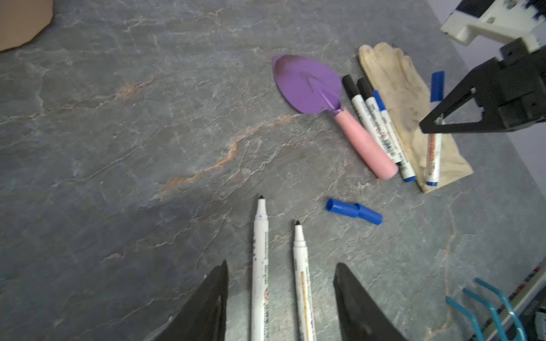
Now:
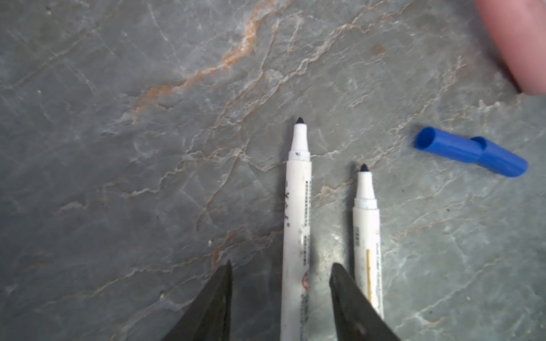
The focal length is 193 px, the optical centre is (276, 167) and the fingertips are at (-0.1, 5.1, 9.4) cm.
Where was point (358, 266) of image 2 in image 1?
[297, 283]
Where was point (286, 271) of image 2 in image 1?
[254, 289]
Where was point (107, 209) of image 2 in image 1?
[138, 257]
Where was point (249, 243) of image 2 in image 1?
[230, 274]
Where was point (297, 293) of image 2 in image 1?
[261, 302]
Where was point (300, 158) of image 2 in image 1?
[262, 219]
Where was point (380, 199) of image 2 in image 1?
[308, 241]
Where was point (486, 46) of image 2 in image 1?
[357, 154]
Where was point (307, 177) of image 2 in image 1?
[266, 230]
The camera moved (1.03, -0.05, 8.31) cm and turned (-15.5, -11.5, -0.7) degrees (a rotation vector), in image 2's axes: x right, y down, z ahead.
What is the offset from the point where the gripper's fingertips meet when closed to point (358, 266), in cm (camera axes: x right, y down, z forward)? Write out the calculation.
Match in image 1: (297, 283)
Lens distortion: small, but non-square pixels can throw off triangulation
Depth ≈ 10.5 cm
Right of the camera ≈ 4.5 cm
Down from the camera ≈ 5.0 cm
Offset = (right, down, depth) − fingertips = (4.5, 5.0, 10.5) − (-0.1, 5.1, 9.4) = (4.6, -0.1, 1.1) cm
Between the fingers? maybe
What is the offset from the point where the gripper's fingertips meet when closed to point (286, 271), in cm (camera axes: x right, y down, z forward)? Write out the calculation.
Match in image 1: (254, 289)
Lens distortion: small, but non-square pixels can throw off triangulation
Depth ≈ 9.7 cm
Right of the camera ≈ 0.5 cm
Down from the camera ≈ 4.9 cm
Offset = (right, down, depth) − fingertips = (0.5, 4.9, 9.7) − (-0.1, 5.1, 9.4) = (0.6, -0.2, 0.3) cm
Between the fingers? yes
